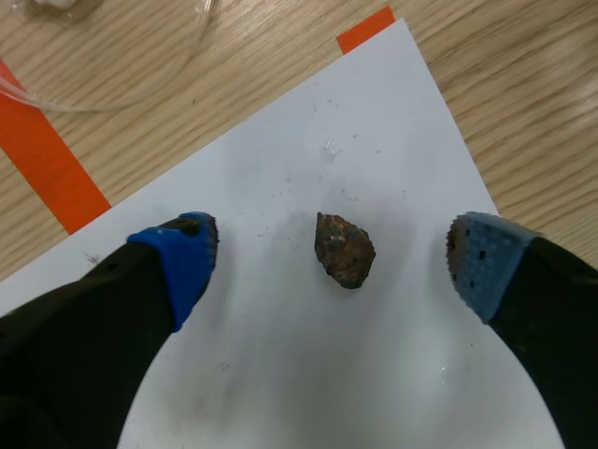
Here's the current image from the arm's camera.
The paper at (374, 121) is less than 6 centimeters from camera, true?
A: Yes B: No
B
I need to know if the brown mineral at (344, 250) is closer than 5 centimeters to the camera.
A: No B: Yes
A
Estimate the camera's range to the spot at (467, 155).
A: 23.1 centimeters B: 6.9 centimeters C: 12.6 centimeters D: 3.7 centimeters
C
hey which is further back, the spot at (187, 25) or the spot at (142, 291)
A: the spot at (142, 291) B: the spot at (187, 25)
B
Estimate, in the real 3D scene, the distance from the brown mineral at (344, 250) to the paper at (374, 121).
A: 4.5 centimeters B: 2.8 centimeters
A
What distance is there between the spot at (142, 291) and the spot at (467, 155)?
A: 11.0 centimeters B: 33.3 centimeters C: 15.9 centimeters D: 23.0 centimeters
A
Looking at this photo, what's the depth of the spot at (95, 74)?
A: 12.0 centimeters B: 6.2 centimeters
A
